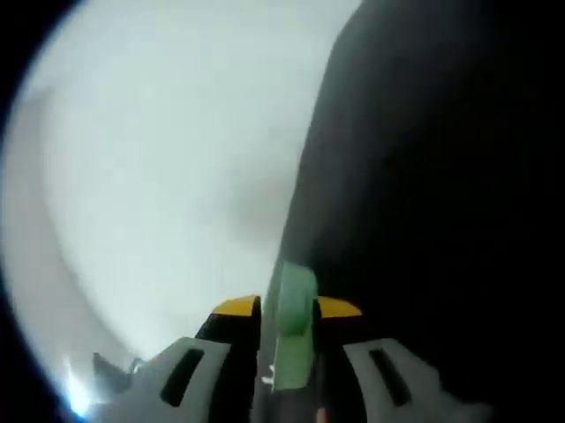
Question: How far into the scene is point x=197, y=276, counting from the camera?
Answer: ~58.7 centimetres

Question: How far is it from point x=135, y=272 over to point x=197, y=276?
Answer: ~33.9 centimetres

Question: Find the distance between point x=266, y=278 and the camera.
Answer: ~59.4 centimetres

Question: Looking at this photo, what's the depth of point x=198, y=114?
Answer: ~38.9 centimetres

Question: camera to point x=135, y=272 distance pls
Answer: ~58.9 centimetres

